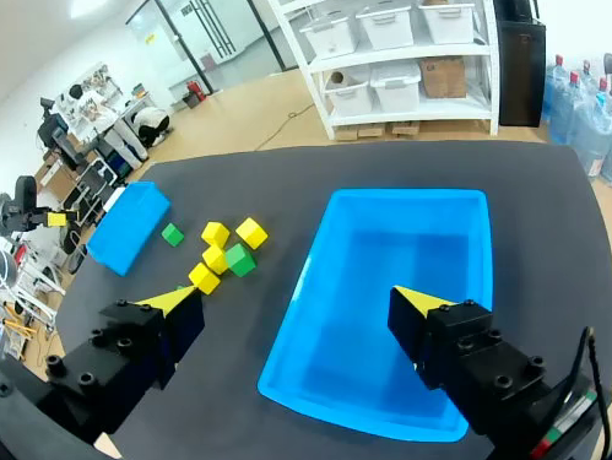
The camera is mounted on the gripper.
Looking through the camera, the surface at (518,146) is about 11.7 in away.
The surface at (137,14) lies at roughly 94.3 in from the camera.
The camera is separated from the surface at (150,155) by 123.4 in.
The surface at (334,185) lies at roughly 15.9 in from the camera.
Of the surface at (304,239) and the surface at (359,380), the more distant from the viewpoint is the surface at (304,239).
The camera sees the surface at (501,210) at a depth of 10.4 in.
